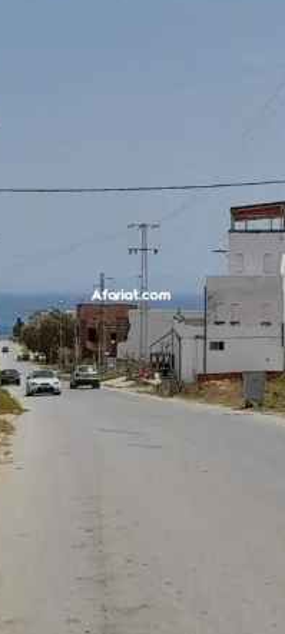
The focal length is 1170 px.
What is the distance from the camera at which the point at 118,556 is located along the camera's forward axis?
10.9 meters

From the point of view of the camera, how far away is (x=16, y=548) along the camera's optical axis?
37.7 ft

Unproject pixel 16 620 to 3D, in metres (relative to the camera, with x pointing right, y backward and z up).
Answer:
(-0.90, -8.45, -2.18)

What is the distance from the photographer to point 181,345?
78884 millimetres

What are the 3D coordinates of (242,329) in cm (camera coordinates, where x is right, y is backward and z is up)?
(647, -7634, -84)

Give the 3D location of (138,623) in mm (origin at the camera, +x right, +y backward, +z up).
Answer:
(-32, -8256, -2139)

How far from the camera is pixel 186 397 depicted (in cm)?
5776

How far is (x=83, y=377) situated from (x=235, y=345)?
33.2ft

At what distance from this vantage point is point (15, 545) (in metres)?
11.7

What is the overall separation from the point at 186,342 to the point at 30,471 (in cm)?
5941

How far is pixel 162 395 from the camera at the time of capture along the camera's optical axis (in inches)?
2492

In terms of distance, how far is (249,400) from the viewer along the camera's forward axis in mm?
41286

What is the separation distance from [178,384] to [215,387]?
22.4 ft

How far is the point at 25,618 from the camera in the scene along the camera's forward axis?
8.49 m

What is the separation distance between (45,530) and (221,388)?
41999 mm

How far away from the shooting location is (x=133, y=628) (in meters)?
8.10
